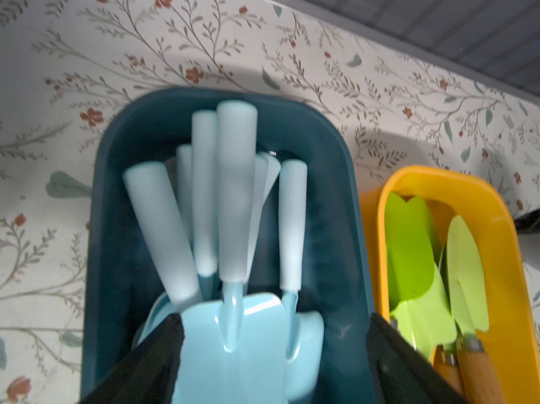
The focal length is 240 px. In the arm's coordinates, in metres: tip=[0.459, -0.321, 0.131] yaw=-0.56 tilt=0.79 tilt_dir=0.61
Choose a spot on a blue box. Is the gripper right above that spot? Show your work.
Blue box: pixel (339, 196)
Going straight down, the gripper lands at: (237, 298)
Error right in the image: about 0.078 m
Error up in the image: about 0.066 m
Image right, in the arm's axes = (cos(yaw), sin(yaw)) = (cos(-0.56), sin(-0.56)) = (0.847, -0.531)
Image up, in the arm's axes = (-sin(yaw), cos(yaw)) = (0.531, 0.847)
Move = error right * image right + error up * image up = 0.078 * (0.847, -0.531) + 0.066 * (0.531, 0.847) = (0.101, 0.014) m
Goal = tip + move = (0.459, -0.321) + (0.101, 0.014) = (0.560, -0.307) m
Distance to move = sqrt(0.101^2 + 0.014^2) = 0.102 m
Lined up (within 0.02 m)? 0.102 >= 0.02, so no
